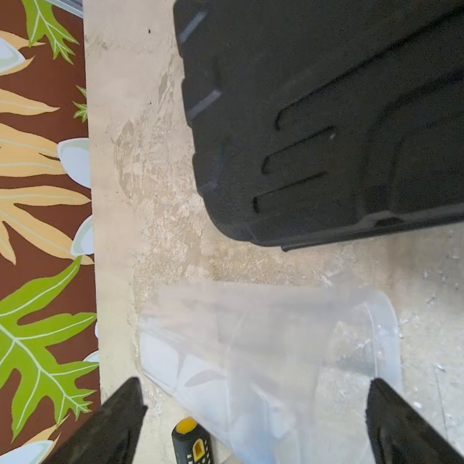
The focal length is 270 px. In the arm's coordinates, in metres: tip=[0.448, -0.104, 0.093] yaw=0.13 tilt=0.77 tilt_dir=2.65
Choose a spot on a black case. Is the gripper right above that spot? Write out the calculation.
Black case: pixel (415, 118)
Going straight down, the gripper lands at: (340, 329)
Offset right in the picture ≈ 0.046 m
Offset up in the picture ≈ 0.081 m
Picture right, in the arm's axes = (cos(yaw), sin(yaw)) = (cos(0.13), sin(0.13)) = (0.992, 0.130)
Picture up, in the arm's axes = (-sin(yaw), cos(yaw)) = (-0.130, 0.992)
Move = offset right × picture right + offset up × picture up = 0.046 × (0.992, 0.130) + 0.081 × (-0.130, 0.992) = (0.035, 0.086) m
Target = tip + move = (0.448, -0.104) + (0.035, 0.086) = (0.483, -0.018) m
Length of the move = √(0.035² + 0.086²) = 0.093 m
Lined up (within 0.02 m)? 0.093 ≥ 0.02, so no
